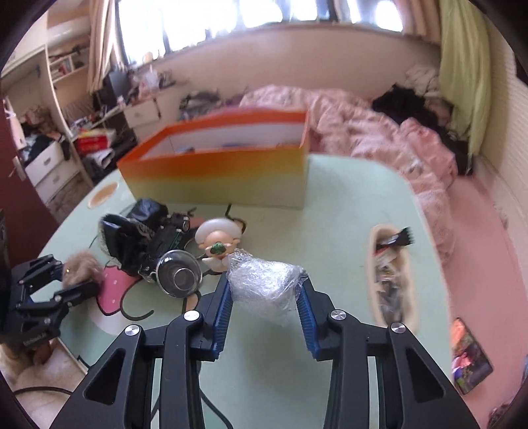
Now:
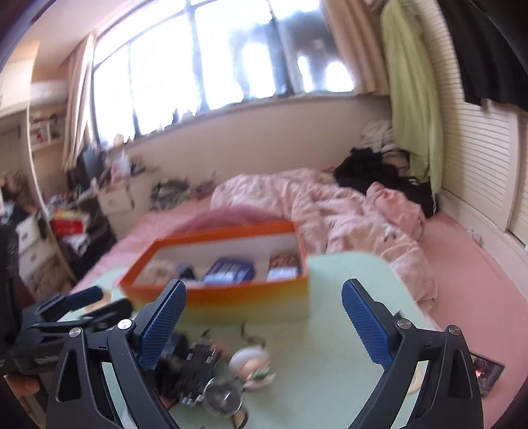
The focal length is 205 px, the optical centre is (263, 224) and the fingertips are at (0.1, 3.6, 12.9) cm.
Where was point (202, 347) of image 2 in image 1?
[177, 217]
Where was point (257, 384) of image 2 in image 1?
[217, 262]
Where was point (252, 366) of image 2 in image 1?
[215, 238]
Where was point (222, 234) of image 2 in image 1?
[229, 119]
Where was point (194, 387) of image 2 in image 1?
[154, 260]
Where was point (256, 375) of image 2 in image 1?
[215, 248]
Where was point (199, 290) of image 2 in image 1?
[186, 156]
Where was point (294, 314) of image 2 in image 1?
[285, 201]
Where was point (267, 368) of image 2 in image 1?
[231, 244]
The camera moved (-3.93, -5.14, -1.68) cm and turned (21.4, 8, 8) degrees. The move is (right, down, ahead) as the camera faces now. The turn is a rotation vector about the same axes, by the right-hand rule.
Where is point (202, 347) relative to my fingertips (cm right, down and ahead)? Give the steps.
In image 1: (177, 217)
Lens distortion: too large to triangulate
Depth ≈ 16.8 cm
Right of the camera ≈ -6.1 cm
Down from the camera ≈ 12.1 cm
From the fingertips = (right, down, depth) - fingertips = (-6.1, 12.1, 16.8) - (0.1, 3.6, 12.9) = (-6.2, 8.5, 3.9) cm
Between the fingers? no
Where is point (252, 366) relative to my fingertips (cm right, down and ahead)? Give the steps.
In image 1: (215, 238)
Lens distortion: large, but it has little effect on this depth
Corrected for the turn = (215, 238) rotated by (-21.4, -8, -8) degrees = (185, 334)
Parallax in x = 185 - 252 = -67 px
Pixels from centre = 185 - 263 = -78 px
Depth = (focal length · move right - pixels from centre · move ahead) / parallax = (205 · (-3.93) - (-78) · (-1.68)) / (-67) = (-805.65 - 131.04) / (-67) = -936.69 / (-67) = 14.0 cm
Right of the camera ≈ -1.0 cm
Down from the camera ≈ 11.8 cm
From the fingertips = (right, down, depth) - fingertips = (-1.0, 11.8, 14.0) - (0.1, 3.6, 12.9) = (-1.1, 8.2, 1.1) cm
Between the fingers? no
